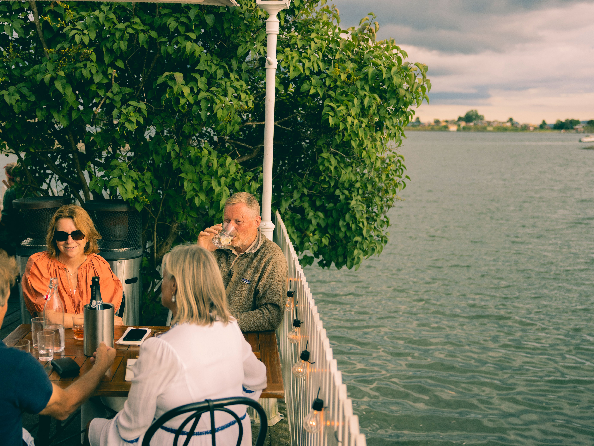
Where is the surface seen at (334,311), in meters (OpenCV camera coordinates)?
(0.87, 2.07, 11.56)

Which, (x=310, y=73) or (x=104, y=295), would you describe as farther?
(x=310, y=73)

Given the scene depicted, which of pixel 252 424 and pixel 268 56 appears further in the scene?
pixel 268 56

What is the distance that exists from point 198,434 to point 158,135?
3476mm

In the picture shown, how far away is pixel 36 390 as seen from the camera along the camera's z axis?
182 centimetres

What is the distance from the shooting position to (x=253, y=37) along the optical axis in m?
5.02

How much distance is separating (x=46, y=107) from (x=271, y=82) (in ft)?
6.86

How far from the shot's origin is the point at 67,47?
14.1ft

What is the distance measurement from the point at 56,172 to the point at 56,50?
1409mm

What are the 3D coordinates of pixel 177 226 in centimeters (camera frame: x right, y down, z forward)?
(-137, 4, 564)

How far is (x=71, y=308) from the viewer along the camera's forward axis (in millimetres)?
3332

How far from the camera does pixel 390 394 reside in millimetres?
7627

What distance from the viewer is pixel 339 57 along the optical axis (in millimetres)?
5671

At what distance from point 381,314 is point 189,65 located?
805cm

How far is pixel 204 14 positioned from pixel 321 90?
1589 mm

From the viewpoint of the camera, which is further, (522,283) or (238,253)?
(522,283)

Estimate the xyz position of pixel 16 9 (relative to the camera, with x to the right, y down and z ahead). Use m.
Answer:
(-2.61, -1.99, 4.54)

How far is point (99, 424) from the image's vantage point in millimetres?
2173

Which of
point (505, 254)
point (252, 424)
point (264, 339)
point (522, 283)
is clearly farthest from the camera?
point (505, 254)

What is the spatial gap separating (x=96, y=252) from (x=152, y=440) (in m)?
1.96

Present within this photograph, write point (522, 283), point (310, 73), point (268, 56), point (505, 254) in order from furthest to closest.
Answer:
point (505, 254), point (522, 283), point (310, 73), point (268, 56)

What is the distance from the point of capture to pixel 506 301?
1320 centimetres

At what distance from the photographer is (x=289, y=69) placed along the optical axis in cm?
528
